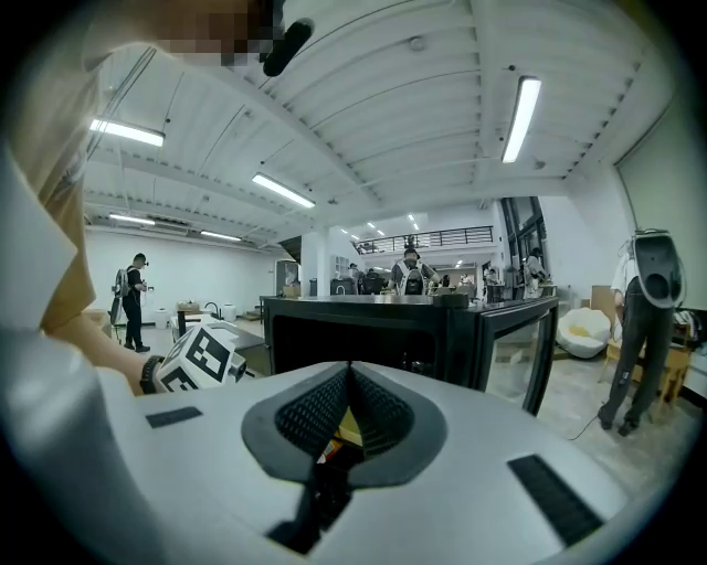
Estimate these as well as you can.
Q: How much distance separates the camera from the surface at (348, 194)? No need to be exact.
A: Depth: 295 cm.
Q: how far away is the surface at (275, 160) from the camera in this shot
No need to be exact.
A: Roughly 193 cm.
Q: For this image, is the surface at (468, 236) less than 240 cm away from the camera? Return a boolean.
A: False
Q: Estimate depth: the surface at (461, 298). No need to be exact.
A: 15 cm, roughly.
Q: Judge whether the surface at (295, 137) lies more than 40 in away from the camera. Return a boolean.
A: True
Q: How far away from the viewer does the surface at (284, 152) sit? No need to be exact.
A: 180 cm.
